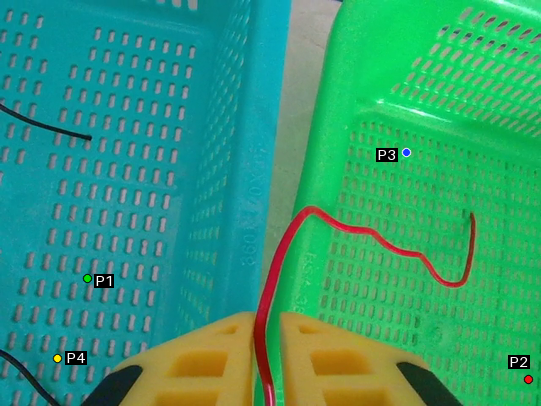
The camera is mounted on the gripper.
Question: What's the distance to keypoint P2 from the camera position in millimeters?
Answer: 230 mm.

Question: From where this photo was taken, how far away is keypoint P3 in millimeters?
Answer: 241 mm.

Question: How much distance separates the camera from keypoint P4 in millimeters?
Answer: 188 mm.

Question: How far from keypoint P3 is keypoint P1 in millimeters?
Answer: 229 mm.

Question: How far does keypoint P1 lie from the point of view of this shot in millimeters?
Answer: 197 mm.

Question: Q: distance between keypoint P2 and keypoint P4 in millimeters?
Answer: 308 mm.

